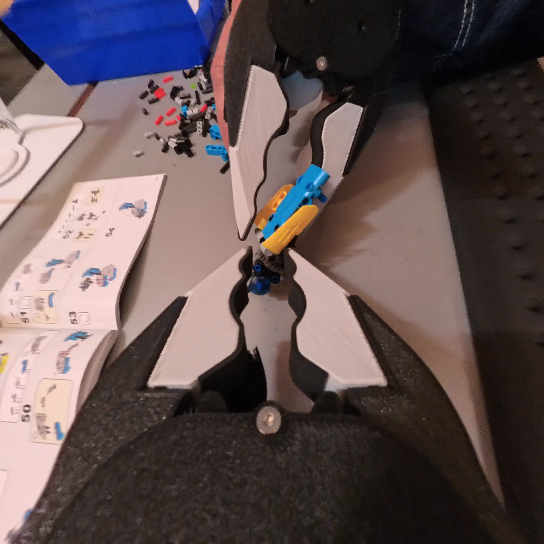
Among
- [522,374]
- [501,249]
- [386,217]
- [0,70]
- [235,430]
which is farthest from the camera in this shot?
[0,70]

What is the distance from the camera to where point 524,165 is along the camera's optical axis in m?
0.179

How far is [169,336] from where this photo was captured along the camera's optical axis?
0.076 m

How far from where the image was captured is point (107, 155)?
30.8 centimetres

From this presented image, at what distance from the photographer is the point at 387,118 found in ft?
0.828

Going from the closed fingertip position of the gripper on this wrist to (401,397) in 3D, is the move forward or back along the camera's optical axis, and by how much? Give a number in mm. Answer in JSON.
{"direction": "back", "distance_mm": 93}

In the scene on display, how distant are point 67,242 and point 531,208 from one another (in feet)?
1.364

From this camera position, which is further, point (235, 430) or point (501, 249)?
point (501, 249)

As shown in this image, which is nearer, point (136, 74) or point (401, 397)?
point (401, 397)

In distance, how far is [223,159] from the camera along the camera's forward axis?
10.55 inches

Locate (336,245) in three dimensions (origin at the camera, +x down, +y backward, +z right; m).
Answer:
(-0.023, -0.201, 0.057)

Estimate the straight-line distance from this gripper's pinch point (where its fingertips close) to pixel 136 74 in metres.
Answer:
0.447

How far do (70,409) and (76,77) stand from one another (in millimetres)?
526

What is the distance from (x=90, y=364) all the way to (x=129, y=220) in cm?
14.7

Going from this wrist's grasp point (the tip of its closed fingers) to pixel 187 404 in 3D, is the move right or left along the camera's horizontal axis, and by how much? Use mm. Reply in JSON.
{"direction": "left", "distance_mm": 22}

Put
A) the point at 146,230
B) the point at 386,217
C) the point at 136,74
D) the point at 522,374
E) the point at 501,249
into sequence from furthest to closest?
the point at 136,74, the point at 146,230, the point at 386,217, the point at 501,249, the point at 522,374

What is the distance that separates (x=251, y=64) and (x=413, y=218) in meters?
0.168

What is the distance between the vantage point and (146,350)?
0.234ft

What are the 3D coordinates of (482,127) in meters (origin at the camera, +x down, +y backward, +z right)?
(-0.128, -0.202, 0.186)

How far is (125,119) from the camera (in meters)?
0.337

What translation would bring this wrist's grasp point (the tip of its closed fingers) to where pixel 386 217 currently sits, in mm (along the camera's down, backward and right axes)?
(-35, -52, 103)

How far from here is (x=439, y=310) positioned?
0.167 metres

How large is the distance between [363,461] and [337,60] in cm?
17.1

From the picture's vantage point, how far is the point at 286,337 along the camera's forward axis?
177mm

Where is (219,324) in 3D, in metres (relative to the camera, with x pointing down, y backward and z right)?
(0.019, -0.081, -0.018)

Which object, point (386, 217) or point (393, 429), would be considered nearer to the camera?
point (393, 429)

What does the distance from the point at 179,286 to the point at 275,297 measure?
0.298ft
